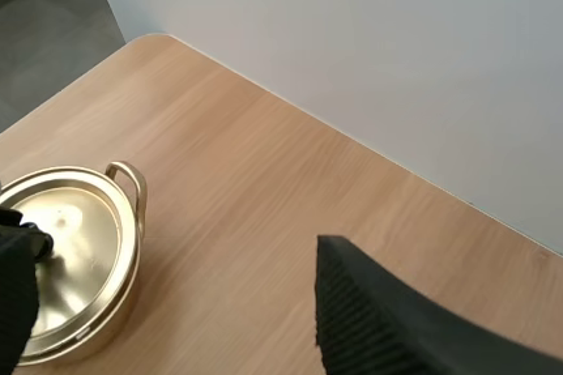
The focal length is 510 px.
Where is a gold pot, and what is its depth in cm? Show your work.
Location: (76, 204)
Edge pixels: (69, 167), (92, 353)
Size in pixels = √((92 - 69)² + (353 - 167)²) = 187 px
Real size ≈ 16.5 cm
Depth = focal length · real size / size in pixels = 510 · 16.5 / 187 = 45.0 cm
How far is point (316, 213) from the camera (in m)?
0.501
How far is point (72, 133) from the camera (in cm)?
62.5
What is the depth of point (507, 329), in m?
0.405
